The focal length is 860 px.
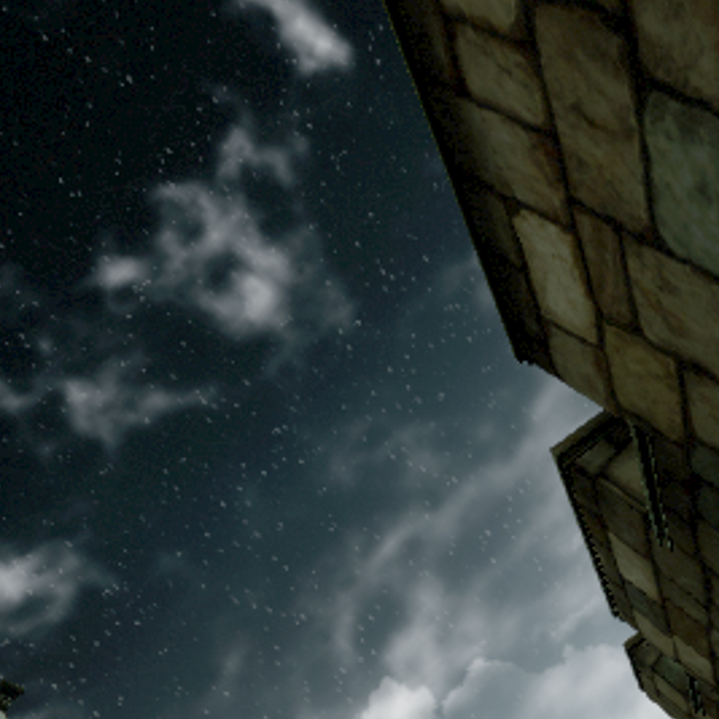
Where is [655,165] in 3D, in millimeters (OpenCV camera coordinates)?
(871, -555, 2418)

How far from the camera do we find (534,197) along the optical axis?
3.12 metres

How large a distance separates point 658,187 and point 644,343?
885 millimetres

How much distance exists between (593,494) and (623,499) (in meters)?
0.27

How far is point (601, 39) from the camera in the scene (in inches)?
89.0

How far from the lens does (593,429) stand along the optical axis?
512 cm

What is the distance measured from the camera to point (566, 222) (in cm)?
305

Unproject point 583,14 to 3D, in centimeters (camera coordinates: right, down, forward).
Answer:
(61, -89, 226)

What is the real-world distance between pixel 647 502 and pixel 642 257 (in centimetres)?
203

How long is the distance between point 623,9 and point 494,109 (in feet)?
2.75

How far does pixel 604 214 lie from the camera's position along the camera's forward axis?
282cm

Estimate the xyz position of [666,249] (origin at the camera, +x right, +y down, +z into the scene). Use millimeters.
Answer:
(997, -350, 2650)

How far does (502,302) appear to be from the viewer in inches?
161

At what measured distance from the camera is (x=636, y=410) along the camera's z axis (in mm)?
3696

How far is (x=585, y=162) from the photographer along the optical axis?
271 cm

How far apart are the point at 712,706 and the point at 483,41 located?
5.94 m

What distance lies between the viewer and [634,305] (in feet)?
10.1
